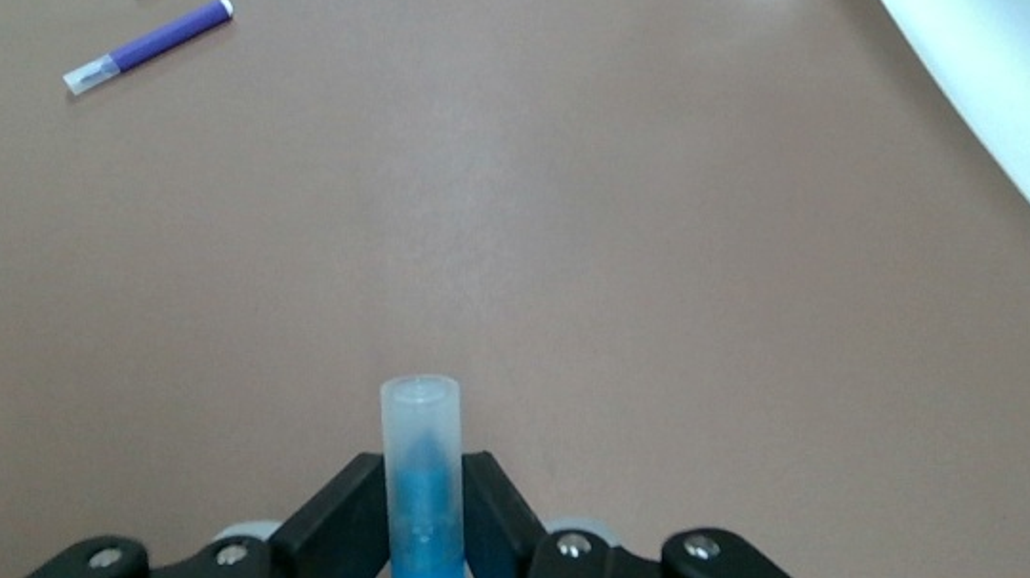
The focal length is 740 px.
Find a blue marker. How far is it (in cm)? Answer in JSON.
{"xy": [216, 12], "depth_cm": 56.0}
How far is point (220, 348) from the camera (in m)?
0.392
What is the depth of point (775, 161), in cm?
45.9
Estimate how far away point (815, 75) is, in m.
0.505
